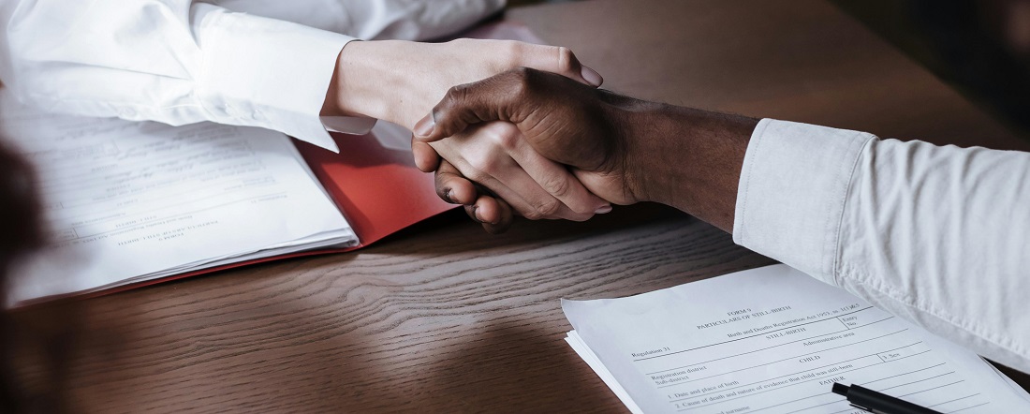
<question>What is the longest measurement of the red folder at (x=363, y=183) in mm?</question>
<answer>The longest measurement of the red folder at (x=363, y=183) is around 385 mm.</answer>
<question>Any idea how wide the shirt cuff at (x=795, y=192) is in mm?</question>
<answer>To grasp the shirt cuff at (x=795, y=192), the gripper must open about 77 mm.</answer>
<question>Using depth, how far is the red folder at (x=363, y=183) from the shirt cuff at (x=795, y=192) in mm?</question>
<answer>Straight-line distance, the red folder at (x=363, y=183) to the shirt cuff at (x=795, y=192): 293 mm.</answer>
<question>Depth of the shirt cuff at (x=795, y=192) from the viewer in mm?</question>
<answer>From where the picture was taken, the shirt cuff at (x=795, y=192) is about 670 mm away.</answer>
